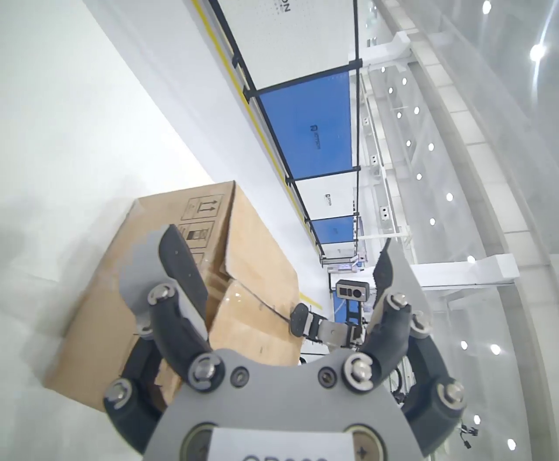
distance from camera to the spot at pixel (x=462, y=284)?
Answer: 4.56 meters.
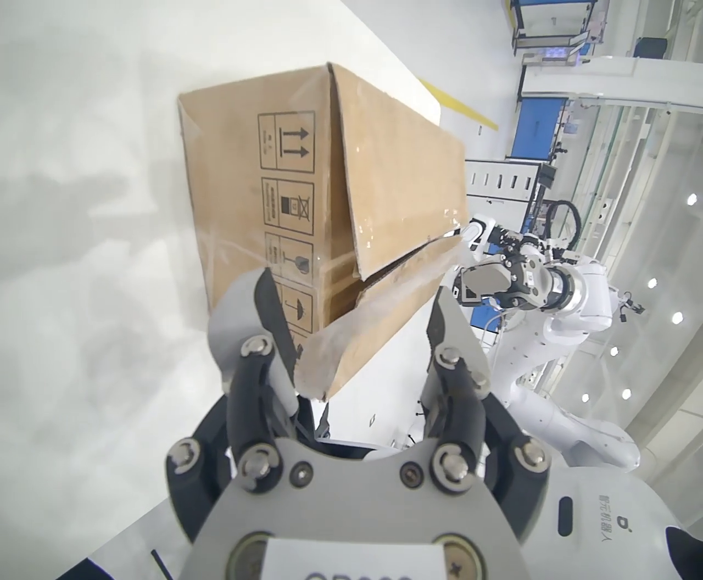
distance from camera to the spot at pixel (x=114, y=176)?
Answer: 0.19 meters.
